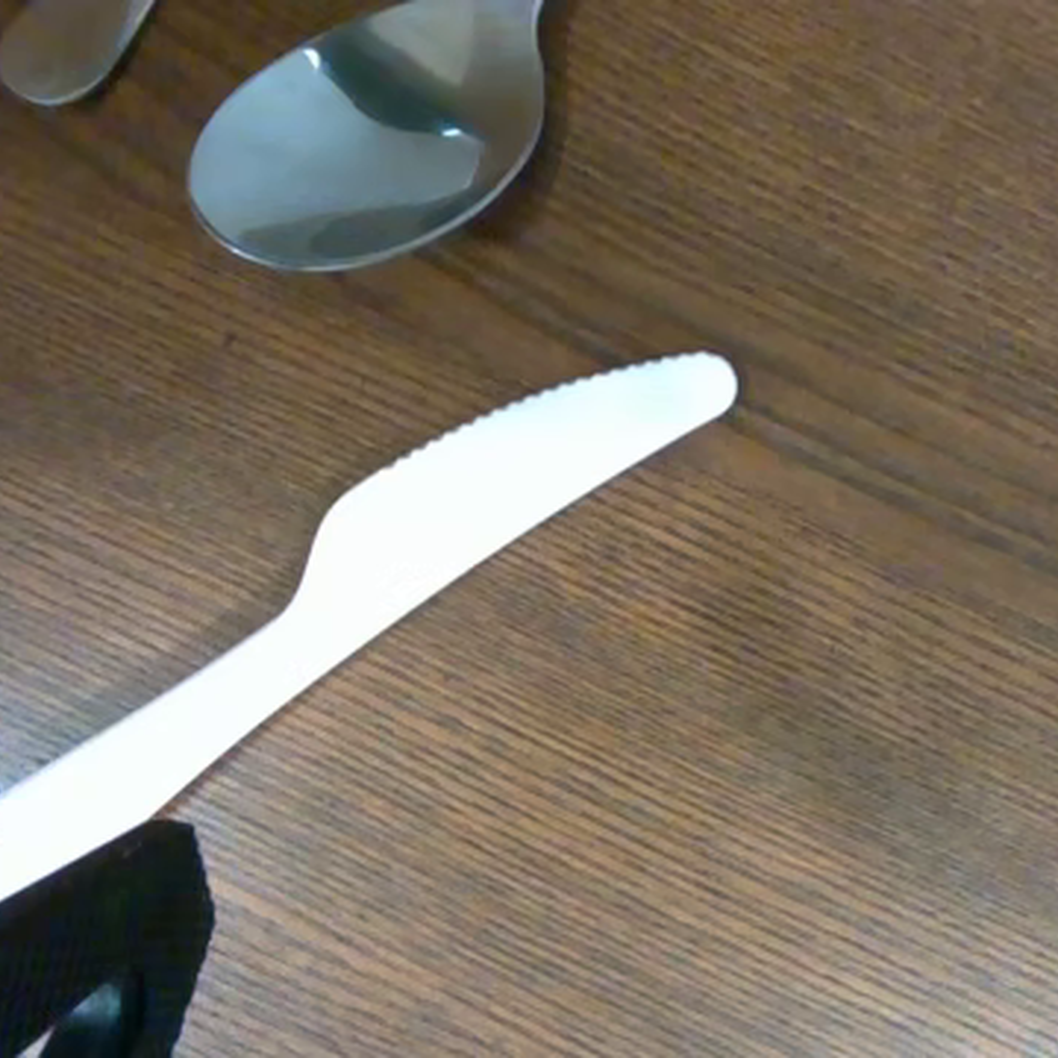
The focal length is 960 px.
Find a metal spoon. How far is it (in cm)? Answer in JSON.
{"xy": [371, 142], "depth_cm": 15.0}
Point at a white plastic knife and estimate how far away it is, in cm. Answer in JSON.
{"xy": [462, 498], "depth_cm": 16.0}
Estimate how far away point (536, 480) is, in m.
0.16
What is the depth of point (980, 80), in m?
0.17
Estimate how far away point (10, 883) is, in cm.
15.8
